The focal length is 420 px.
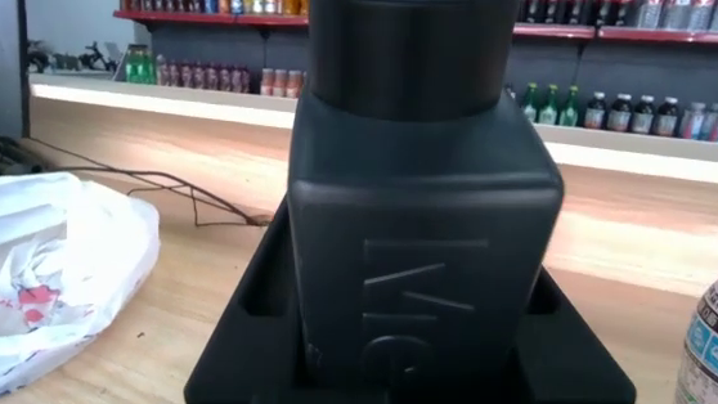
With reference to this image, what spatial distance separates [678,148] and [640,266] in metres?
0.151

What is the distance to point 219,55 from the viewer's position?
7.451ft

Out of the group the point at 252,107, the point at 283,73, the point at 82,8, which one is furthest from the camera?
the point at 82,8

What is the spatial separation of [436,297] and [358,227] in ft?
0.058

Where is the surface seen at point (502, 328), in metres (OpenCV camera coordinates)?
(0.023, 0.020, 0.068)

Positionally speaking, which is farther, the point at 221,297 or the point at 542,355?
the point at 221,297

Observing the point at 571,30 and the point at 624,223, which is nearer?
the point at 624,223

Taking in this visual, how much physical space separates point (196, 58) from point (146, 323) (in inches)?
87.91

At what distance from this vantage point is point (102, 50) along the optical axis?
2.697 meters

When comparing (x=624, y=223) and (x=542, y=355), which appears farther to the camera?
(x=624, y=223)

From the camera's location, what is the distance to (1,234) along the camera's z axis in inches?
19.15

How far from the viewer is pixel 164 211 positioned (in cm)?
64.4

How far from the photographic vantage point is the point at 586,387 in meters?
0.067

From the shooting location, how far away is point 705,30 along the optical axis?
1.583m

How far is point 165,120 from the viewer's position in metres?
0.691

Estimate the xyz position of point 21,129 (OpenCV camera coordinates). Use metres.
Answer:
(-0.507, -0.109, 0.626)

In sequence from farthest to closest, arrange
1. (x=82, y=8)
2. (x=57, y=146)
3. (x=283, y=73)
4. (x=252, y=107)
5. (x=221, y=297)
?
(x=82, y=8) → (x=283, y=73) → (x=57, y=146) → (x=252, y=107) → (x=221, y=297)

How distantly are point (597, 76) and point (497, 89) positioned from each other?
2021mm

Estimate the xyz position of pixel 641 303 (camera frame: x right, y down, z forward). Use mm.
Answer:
(317, 114, 471)

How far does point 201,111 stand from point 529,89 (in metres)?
1.537

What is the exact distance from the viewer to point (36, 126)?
0.805 meters

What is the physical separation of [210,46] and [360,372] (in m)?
2.495

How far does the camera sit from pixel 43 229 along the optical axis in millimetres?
495
